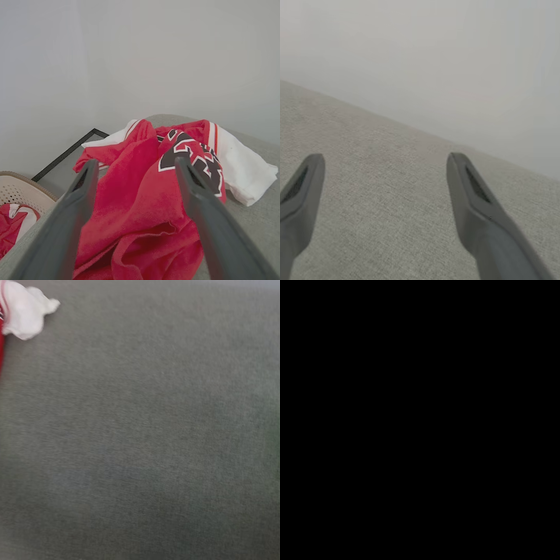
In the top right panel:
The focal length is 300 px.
In this image, the depth of the point at (x=415, y=48) is roughly 0.503 m.
Of the two, the pale wall at (x=475, y=14) and the point at (x=348, y=148), the farther is the pale wall at (x=475, y=14).
The real-world distance between the point at (x=429, y=260) and the pale wall at (x=475, y=14) is approximately 0.358 m.
